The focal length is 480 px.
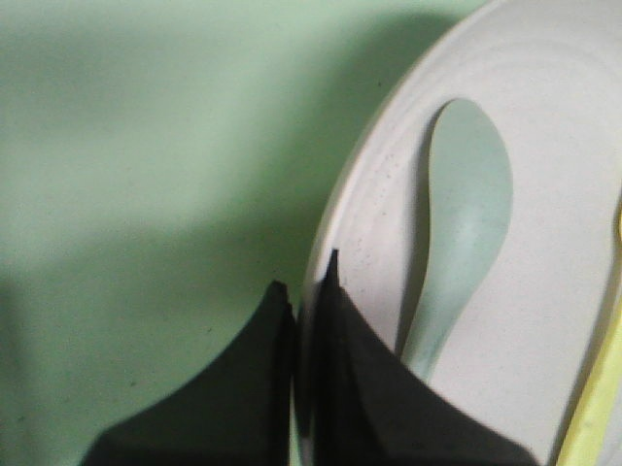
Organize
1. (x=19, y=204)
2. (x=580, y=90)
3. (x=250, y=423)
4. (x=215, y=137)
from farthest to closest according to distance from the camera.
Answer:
(x=580, y=90) > (x=215, y=137) > (x=19, y=204) > (x=250, y=423)

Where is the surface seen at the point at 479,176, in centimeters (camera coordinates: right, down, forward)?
(6.0, -1.3, 17.2)

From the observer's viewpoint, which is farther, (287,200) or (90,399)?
(287,200)

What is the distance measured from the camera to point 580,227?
0.678 feet

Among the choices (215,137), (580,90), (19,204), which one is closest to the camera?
(19,204)

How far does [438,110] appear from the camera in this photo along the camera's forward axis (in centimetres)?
16.1

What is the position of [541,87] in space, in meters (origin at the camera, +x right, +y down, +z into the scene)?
(0.086, -0.046, 0.179)

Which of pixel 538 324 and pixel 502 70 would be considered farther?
pixel 538 324

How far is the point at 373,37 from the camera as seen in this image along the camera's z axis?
19.9cm

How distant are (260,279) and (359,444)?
106 millimetres

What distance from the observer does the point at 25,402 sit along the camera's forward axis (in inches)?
5.06

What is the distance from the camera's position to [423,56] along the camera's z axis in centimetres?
13.0

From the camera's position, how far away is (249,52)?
17.2 cm

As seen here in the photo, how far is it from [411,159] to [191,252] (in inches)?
3.10

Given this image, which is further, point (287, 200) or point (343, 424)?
point (287, 200)

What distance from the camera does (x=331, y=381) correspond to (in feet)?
0.279

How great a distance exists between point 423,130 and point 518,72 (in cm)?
4.5

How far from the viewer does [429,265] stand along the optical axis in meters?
0.171

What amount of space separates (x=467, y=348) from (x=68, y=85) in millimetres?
167

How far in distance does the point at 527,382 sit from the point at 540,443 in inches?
1.25

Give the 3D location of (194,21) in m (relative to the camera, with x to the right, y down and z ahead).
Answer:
(-0.040, -0.064, 0.163)

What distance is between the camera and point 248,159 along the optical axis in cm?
16.8
